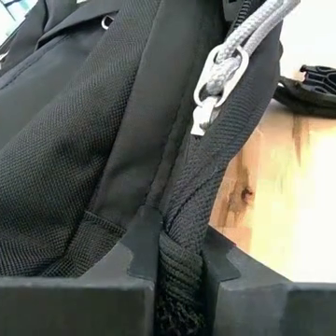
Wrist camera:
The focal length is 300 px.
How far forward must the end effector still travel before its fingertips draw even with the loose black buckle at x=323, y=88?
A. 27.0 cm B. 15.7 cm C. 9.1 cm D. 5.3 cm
C
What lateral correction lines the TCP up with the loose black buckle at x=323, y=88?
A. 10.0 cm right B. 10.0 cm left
A
